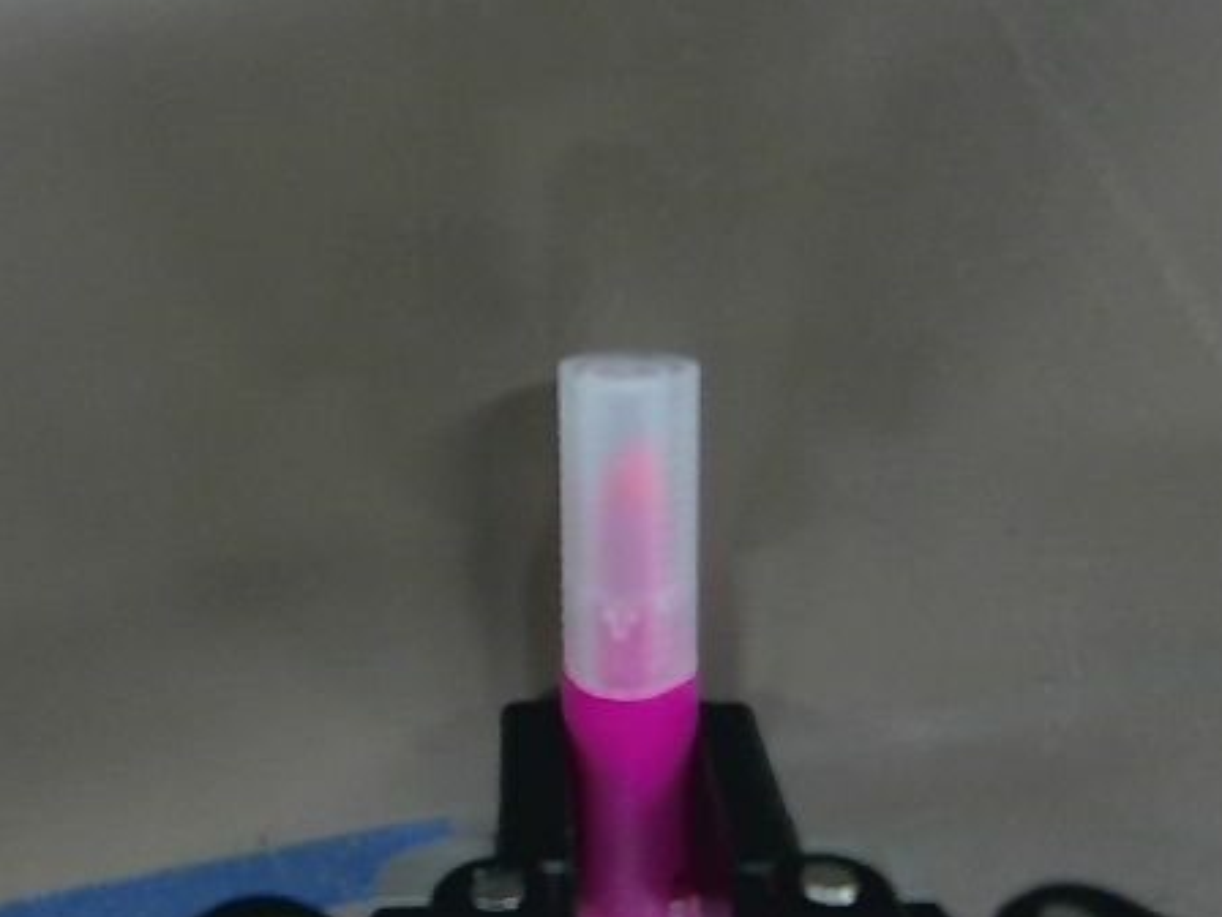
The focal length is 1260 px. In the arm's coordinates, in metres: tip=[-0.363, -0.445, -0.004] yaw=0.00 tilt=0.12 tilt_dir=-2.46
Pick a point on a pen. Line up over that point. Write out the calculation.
Pen: at (626, 405)
Spot straight below the gripper: (626, 779)
Gap right in the picture ≈ 0.000 m
Gap up in the picture ≈ 0.052 m
Picture right, in the arm's axes = (cos(yaw), sin(yaw)) = (cos(0.00), sin(0.00)) = (1.000, 0.000)
Picture up, in the arm's axes = (-sin(yaw), cos(yaw)) = (0.000, 1.000)
Move = gap right · picture right + gap up · picture up = 0.000 · (1.000, 0.000) + 0.052 · (0.000, 1.000) = (0.000, 0.052) m
Target = tip + move = (-0.363, -0.445) + (0.000, 0.052) = (-0.363, -0.393) m
Distance to move = √(0.000² + 0.052²) = 0.052 m
Already lined up (within 0.02 m)? 0.052 ≥ 0.02, so no
